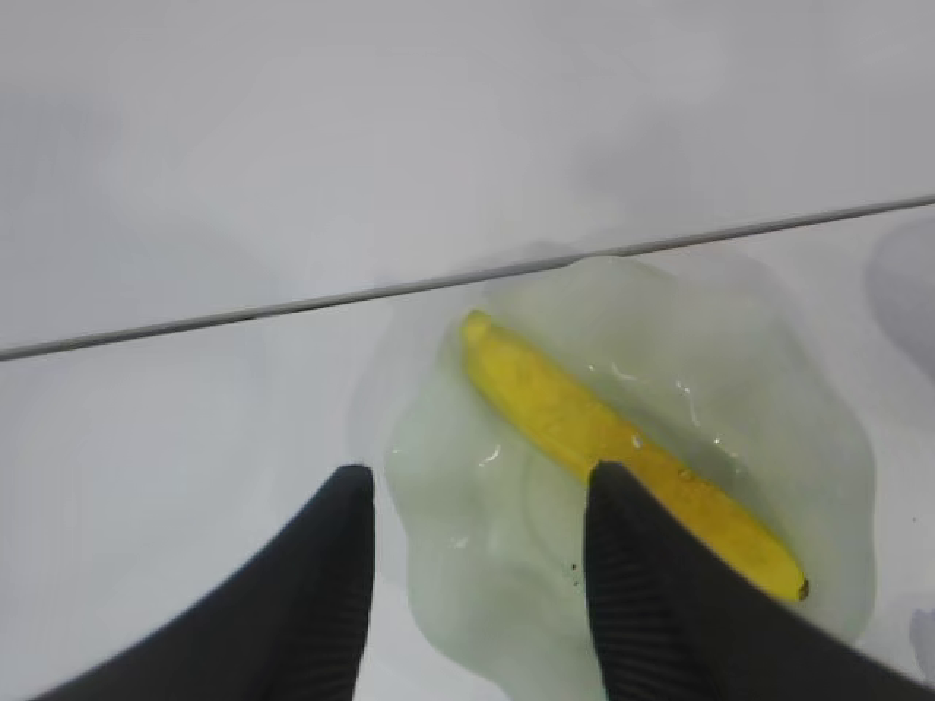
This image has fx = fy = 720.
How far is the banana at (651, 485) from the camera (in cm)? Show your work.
True size ≈ 19.2 cm
Edge pixels: (461, 339), (801, 600)
Size in pixels = √((801 - 461)² + (600 - 339)²) = 429 px
Distance = focal length × true size / size in pixels = 720 × 19.2 / 429 = 32.2 cm
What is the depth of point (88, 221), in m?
0.426
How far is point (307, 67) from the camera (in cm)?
44.9
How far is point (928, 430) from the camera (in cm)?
38.0
